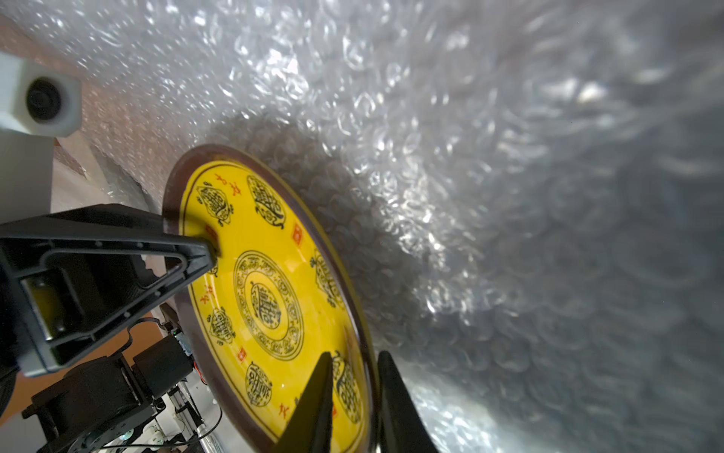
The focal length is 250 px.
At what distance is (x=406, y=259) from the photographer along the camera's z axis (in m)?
0.089

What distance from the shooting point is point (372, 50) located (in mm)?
71

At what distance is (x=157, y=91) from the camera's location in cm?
16.4

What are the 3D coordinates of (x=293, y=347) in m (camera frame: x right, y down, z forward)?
(-0.033, 0.062, 0.135)

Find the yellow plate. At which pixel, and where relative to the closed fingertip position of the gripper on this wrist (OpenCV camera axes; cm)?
[270, 274], offset (-4.5, -2.5, 3.7)

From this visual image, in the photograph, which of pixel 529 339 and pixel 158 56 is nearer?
pixel 529 339

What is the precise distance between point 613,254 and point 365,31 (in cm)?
7.8

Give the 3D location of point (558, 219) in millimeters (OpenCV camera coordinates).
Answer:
(47, 0, 59)

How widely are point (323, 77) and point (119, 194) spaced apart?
285 millimetres

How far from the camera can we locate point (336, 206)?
0.331ft

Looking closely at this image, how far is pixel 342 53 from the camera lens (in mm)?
77

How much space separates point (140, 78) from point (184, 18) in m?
0.085

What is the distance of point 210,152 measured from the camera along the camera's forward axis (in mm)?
115

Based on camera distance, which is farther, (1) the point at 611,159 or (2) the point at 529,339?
(2) the point at 529,339

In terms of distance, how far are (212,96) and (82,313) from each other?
11.9 centimetres

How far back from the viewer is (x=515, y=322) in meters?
0.073

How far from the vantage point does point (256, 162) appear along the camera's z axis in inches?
3.74

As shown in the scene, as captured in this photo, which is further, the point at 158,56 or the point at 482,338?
the point at 158,56
